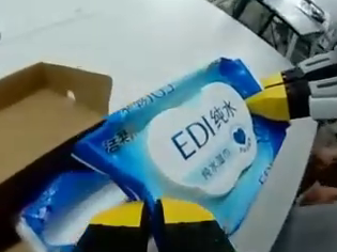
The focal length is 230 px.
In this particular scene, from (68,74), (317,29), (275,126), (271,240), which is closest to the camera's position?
(275,126)

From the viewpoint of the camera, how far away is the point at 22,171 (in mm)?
155

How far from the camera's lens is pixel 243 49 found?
0.579 metres

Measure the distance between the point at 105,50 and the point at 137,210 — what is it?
0.360 meters

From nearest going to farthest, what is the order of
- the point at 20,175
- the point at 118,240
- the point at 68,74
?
the point at 118,240
the point at 20,175
the point at 68,74

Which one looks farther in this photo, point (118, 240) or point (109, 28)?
point (109, 28)

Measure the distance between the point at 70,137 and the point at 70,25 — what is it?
33.8 cm

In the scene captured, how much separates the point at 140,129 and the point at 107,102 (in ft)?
0.316

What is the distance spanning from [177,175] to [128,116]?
0.144 feet

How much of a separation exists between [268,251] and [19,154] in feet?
1.100

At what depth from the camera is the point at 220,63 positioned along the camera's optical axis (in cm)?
19.9

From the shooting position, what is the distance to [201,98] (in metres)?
0.171

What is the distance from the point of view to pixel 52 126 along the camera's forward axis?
0.670 feet

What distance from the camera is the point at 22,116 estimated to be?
22.6 centimetres

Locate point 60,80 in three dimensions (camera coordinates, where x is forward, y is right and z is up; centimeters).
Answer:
(25.8, -13.7, 5.5)

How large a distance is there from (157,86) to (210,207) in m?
0.276

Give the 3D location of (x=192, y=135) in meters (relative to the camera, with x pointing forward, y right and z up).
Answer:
(0.151, 0.016, -0.007)

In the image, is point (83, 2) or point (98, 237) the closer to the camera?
point (98, 237)

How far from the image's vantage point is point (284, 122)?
206 mm

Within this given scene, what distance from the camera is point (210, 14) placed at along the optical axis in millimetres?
653

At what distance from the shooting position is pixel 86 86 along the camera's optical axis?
0.229 m

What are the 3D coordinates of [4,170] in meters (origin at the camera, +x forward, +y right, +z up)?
(0.152, -0.137, -0.042)

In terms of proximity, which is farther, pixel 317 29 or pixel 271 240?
pixel 317 29
